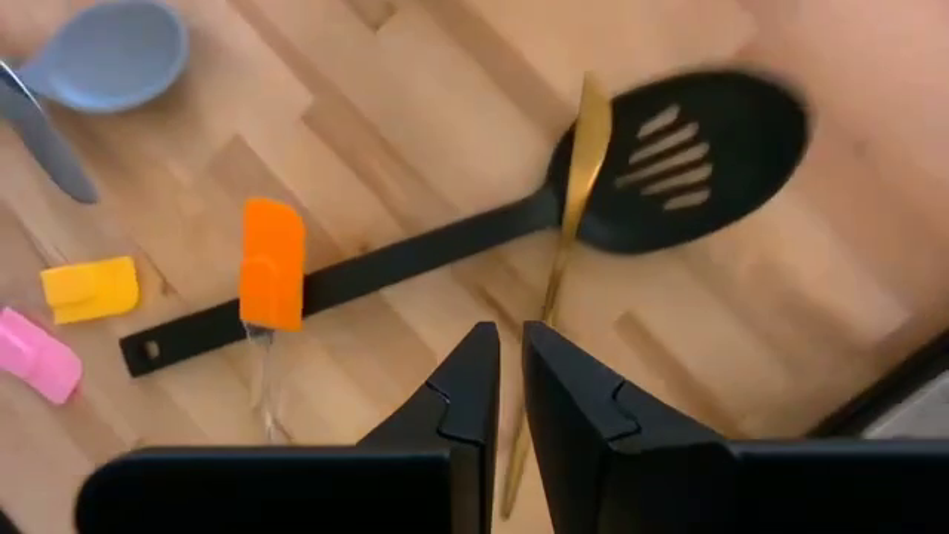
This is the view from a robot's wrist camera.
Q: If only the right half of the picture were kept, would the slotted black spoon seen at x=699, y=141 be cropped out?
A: no
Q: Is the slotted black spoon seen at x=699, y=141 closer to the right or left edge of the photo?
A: right
